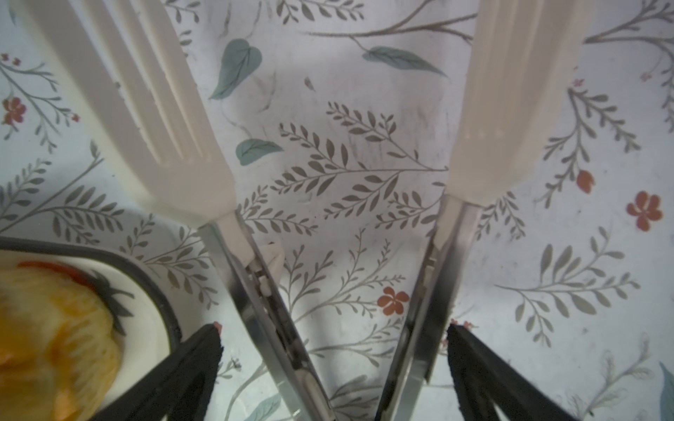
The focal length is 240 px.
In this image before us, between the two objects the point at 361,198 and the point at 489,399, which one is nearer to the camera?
the point at 489,399

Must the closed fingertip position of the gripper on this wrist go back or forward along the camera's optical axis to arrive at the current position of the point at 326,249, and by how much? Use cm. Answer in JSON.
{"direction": "forward", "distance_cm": 2.5}

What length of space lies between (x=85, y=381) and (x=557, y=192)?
0.751 ft

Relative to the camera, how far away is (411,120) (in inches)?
4.58

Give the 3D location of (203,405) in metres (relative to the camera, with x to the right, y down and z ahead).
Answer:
(-0.049, 0.070, 0.087)

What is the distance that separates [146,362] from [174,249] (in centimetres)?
5.5

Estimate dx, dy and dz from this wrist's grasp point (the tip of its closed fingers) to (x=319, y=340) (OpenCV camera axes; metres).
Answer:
(-0.007, 0.015, 0.026)

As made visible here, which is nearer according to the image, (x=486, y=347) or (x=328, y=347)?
(x=486, y=347)

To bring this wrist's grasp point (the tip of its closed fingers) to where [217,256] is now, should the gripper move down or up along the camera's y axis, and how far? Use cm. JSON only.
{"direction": "up", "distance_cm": 3.4}

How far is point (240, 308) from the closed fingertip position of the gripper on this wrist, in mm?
38

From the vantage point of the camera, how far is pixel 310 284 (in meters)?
0.120

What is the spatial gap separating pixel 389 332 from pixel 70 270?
0.156 metres

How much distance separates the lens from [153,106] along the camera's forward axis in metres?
0.074

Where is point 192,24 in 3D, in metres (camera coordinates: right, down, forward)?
(-0.071, -0.084, 0.117)

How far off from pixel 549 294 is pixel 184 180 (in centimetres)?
16.8

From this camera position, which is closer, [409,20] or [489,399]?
[489,399]

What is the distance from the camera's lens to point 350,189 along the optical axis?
0.118 metres

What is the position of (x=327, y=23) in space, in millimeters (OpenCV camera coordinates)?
(-4, -84, 116)

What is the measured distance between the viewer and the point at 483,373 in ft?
0.249

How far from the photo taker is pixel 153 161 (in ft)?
0.224

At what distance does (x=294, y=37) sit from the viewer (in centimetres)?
11.6

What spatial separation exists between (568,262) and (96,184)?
0.791 ft

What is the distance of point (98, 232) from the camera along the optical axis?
0.399 feet

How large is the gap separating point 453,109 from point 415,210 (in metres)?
0.050

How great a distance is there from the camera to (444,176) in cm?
11.7
